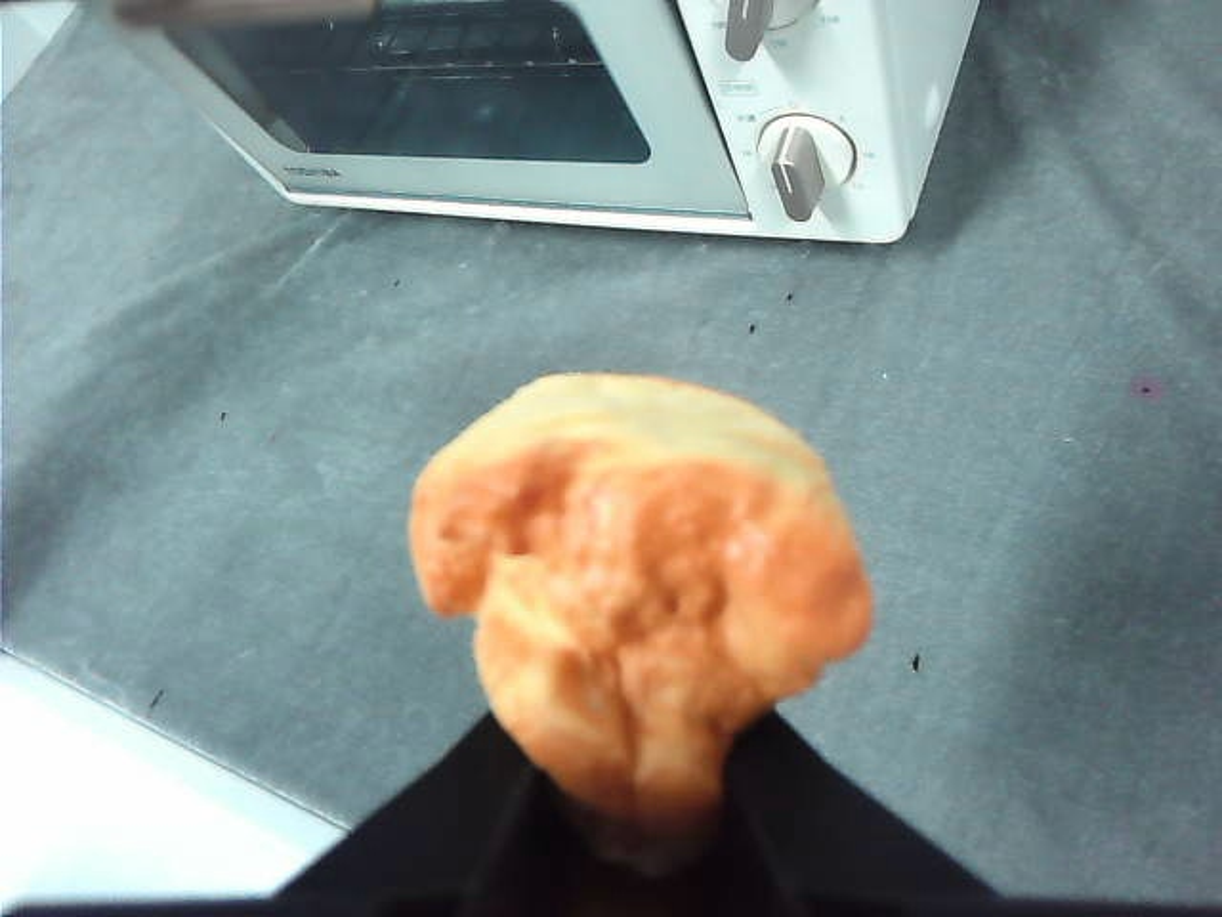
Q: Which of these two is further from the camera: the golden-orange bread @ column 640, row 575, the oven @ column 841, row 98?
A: That would be the oven.
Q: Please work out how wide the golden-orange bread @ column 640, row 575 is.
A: Roughly 4.5 cm.
